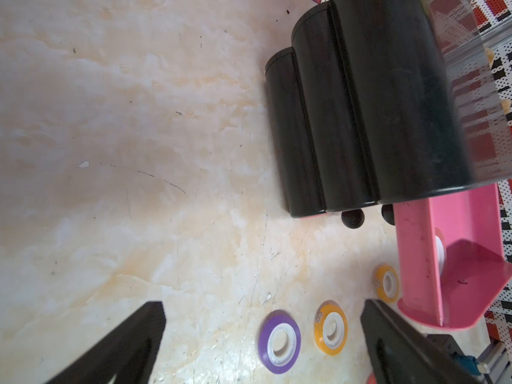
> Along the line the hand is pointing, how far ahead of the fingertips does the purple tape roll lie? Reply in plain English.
Something like 70 millimetres.
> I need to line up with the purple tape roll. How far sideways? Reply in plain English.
20 millimetres right, approximately.
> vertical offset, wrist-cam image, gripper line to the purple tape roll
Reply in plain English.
Target offset 178 millimetres down.
